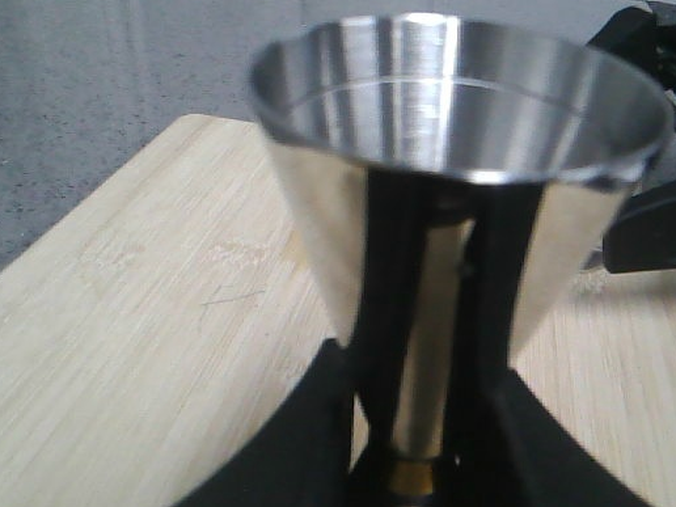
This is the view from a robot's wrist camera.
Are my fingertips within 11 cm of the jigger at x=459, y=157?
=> yes
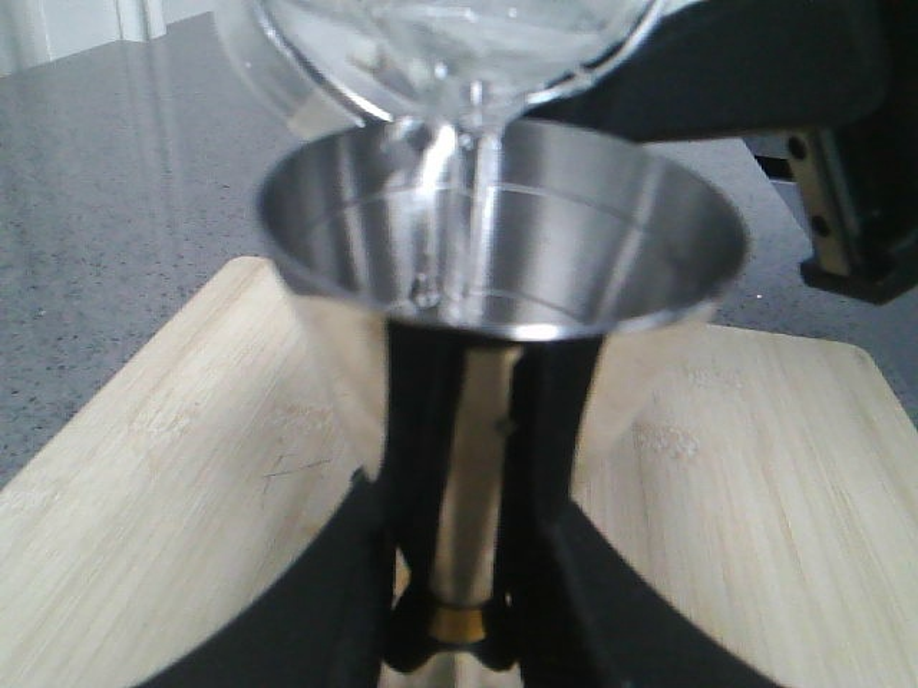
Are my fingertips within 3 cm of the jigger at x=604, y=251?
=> no
